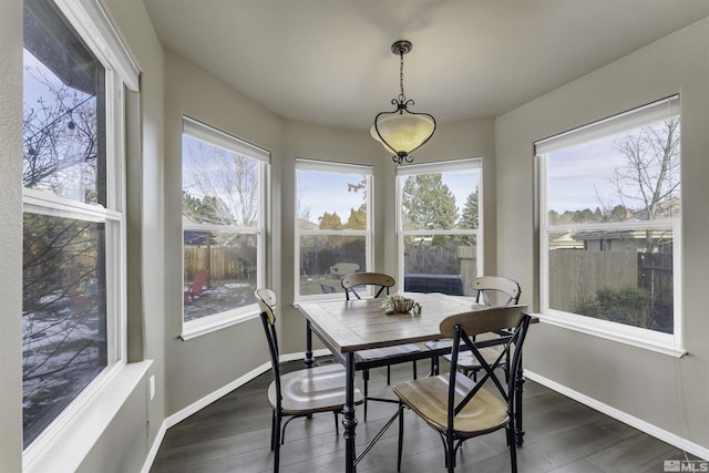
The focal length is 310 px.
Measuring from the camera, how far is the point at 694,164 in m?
1.97

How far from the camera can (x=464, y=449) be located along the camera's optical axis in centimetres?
196

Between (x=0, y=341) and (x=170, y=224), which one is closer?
(x=0, y=341)

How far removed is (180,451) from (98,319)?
3.42ft

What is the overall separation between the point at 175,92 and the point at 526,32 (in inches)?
95.8

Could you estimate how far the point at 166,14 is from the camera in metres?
1.85

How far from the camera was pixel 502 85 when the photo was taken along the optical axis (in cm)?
271

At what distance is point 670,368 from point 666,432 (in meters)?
0.42

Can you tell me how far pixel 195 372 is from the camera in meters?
2.40

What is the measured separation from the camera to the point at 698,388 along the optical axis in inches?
75.9

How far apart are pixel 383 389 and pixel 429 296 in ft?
2.96

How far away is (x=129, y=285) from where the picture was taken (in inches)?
68.1

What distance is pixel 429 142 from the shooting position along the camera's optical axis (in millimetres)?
3664

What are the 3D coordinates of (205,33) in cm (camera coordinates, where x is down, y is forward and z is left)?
(-130, 201, 96)

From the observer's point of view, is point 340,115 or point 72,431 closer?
point 72,431

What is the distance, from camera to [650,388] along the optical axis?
2.14 m

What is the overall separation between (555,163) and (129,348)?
141 inches

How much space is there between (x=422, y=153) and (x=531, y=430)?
2813 millimetres

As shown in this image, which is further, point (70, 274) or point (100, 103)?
point (100, 103)

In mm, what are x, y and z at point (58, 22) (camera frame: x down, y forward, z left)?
(-799, 1168, 1107)

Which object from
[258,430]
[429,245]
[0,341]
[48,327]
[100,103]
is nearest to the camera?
[0,341]

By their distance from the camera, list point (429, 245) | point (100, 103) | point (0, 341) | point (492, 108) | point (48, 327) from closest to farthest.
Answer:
1. point (0, 341)
2. point (48, 327)
3. point (100, 103)
4. point (492, 108)
5. point (429, 245)

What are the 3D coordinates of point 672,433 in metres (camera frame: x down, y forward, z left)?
(1.27, 2.02, -2.06)
